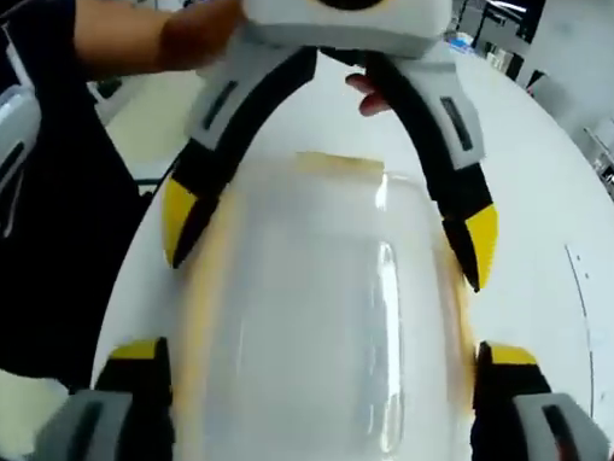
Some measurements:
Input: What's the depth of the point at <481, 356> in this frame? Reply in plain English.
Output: Close to 8.1 centimetres.
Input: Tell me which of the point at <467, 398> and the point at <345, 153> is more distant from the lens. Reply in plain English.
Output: The point at <345, 153> is deeper.
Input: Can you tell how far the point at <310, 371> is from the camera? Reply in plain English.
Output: The depth is 16.2 centimetres.
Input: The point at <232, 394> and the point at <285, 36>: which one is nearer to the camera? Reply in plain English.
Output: the point at <285, 36>
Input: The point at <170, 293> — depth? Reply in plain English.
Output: The point at <170, 293> sits about 18.8 centimetres away.
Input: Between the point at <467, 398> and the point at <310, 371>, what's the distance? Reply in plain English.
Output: Straight line: 13.5 centimetres.
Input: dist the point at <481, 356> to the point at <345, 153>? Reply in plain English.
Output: I get 26.6 centimetres.
